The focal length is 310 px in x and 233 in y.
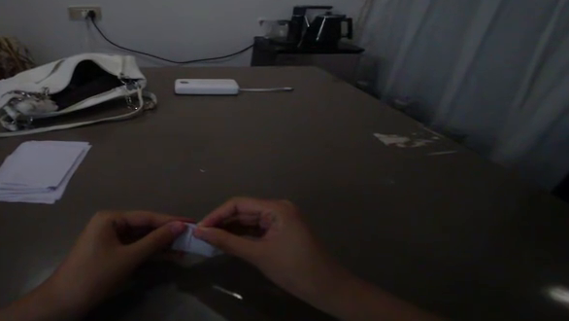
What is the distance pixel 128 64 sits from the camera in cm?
57.0

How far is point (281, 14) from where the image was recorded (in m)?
1.432

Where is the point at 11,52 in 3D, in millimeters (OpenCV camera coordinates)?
(-1060, -541, 898)

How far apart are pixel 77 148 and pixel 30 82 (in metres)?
0.257

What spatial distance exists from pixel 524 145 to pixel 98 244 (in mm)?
1104

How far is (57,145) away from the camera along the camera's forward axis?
1.382 feet

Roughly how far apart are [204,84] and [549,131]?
0.929 m

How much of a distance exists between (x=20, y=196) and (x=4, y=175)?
5.9 cm

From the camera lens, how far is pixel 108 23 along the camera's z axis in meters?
1.171

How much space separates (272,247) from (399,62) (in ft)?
5.166

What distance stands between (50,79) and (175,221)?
0.490 meters

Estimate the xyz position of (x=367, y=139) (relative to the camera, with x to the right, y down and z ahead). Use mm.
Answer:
(171, -69, 790)

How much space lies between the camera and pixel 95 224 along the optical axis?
9.64 inches

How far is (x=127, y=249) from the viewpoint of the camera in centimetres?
25.7

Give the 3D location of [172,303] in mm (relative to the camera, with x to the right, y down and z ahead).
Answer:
(-90, 149, 279)

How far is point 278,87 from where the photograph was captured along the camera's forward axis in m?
0.782

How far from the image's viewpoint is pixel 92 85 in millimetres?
525

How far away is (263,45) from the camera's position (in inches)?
56.77
